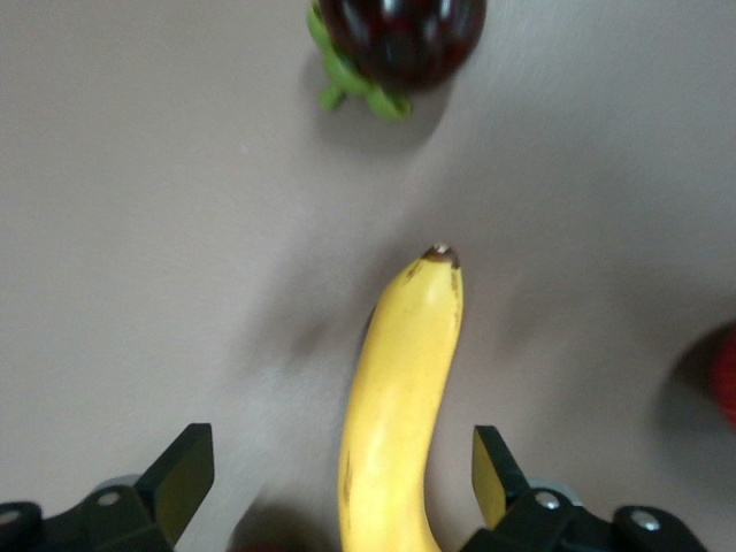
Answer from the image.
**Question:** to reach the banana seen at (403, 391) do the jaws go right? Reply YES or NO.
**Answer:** YES

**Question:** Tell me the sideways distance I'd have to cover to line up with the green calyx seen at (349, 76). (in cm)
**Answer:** Should be 0.2 cm right.

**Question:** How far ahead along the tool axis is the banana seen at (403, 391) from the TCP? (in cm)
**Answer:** Approximately 1.1 cm.

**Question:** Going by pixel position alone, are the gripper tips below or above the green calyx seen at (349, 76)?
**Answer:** In the picture, the gripper tips are below the green calyx seen at (349, 76).

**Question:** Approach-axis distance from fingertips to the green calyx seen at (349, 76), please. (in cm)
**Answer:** Approximately 1.5 cm.

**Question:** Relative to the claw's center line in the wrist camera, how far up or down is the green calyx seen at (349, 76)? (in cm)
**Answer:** Move 13.9 cm up.

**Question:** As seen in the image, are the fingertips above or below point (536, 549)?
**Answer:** In the image, the fingertips are above point (536, 549).

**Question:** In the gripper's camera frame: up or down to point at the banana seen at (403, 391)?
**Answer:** Move up in the image.

